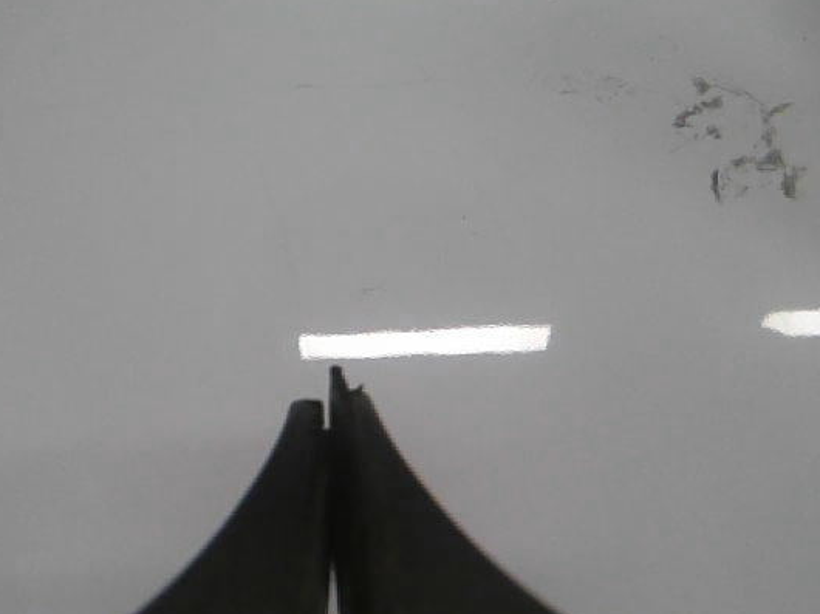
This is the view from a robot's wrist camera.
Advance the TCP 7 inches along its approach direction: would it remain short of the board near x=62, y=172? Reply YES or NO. YES
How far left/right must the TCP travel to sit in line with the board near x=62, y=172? 4.7 inches to the left
